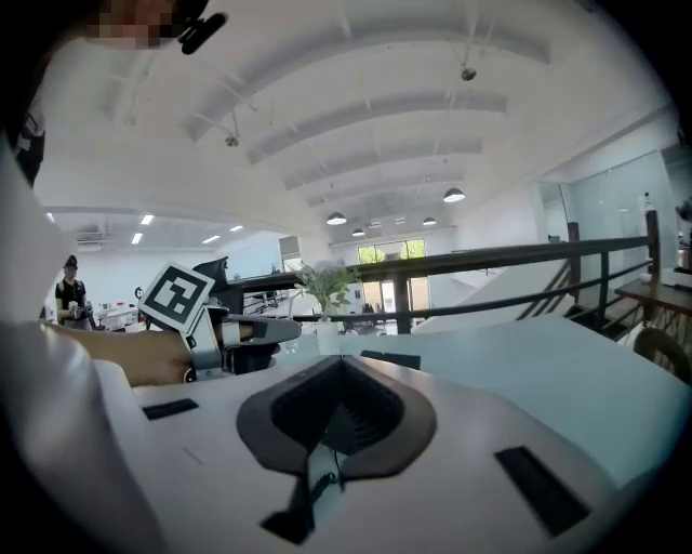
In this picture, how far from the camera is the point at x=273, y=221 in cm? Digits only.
456
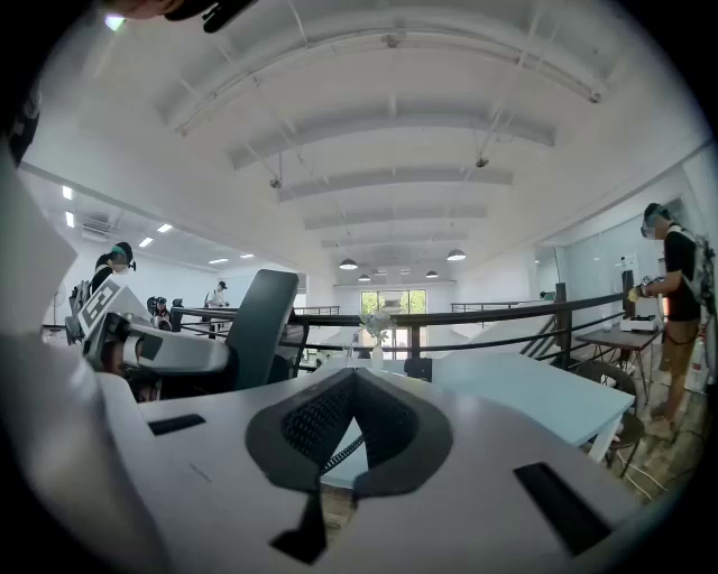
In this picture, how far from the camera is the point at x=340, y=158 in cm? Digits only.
279
